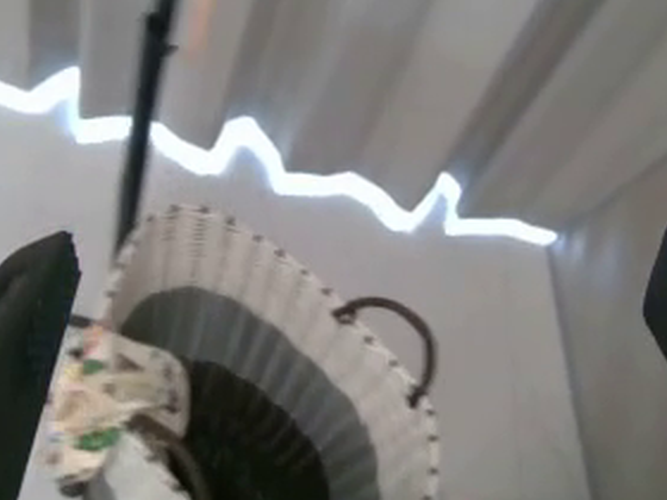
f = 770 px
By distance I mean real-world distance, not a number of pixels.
dist the spot at pixel (x=568, y=427) to the spot at pixel (x=351, y=101)? Round it.
I'd say 0.7 meters.
Which is at less depth: the spot at pixel (x=544, y=248) or the spot at pixel (x=351, y=101)?
Closer: the spot at pixel (x=351, y=101)
Camera-to-spot at pixel (x=427, y=55) range? Round it.
Its depth is about 1.3 meters.
Estimate the true distance between the spot at pixel (x=227, y=65) and the spot at pixel (x=189, y=96). Round it.
Looks like 0.1 meters.
Let me check the distance from the spot at pixel (x=570, y=75) to the spot at pixel (x=544, y=248). Round it.
approx 0.4 meters
How far is the spot at pixel (x=568, y=427) from where the picture was taken? Round it.
About 1.5 meters from the camera.
How far does the spot at pixel (x=227, y=65) lie from the point of view of this shot? Round it.
About 1.3 meters from the camera.
